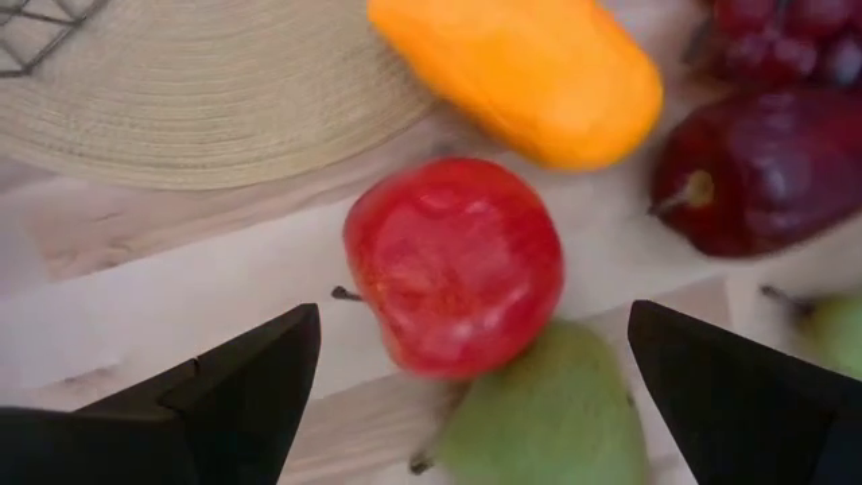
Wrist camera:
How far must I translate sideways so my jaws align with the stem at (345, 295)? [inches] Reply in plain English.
The off-center distance of the stem at (345, 295) from the gripper centerline is 2.1 in to the left.
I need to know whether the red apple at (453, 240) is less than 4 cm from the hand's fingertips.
Yes
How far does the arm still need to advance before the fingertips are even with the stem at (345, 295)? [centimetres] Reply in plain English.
The gripper's remaining advance to be level with the stem at (345, 295) is 8.8 cm.
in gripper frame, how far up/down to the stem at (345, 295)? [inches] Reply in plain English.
The up/down move of the end effector in its own frame that lines it up with the stem at (345, 295) is 1.4 in down.
